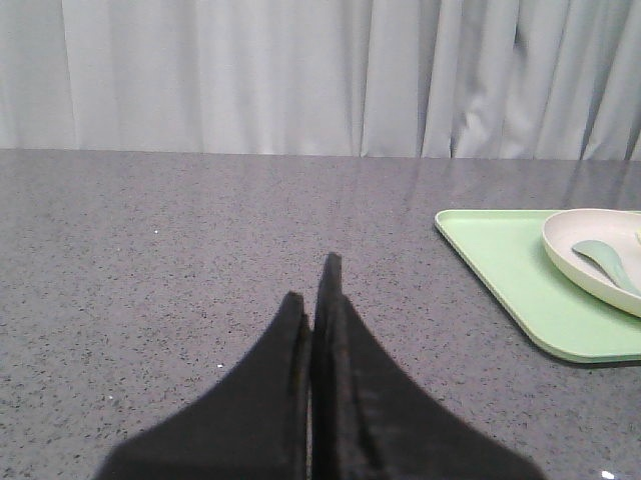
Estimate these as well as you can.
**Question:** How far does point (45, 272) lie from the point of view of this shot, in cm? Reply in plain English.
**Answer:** The distance between the lens and point (45, 272) is 44.4cm.

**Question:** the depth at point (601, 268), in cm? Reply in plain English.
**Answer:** From the lens, point (601, 268) is about 51.3cm away.

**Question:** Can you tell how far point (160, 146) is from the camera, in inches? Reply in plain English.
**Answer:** Point (160, 146) lies at roughly 30.5in from the camera.

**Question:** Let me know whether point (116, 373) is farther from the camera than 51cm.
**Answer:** no

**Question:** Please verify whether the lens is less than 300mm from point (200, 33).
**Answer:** no

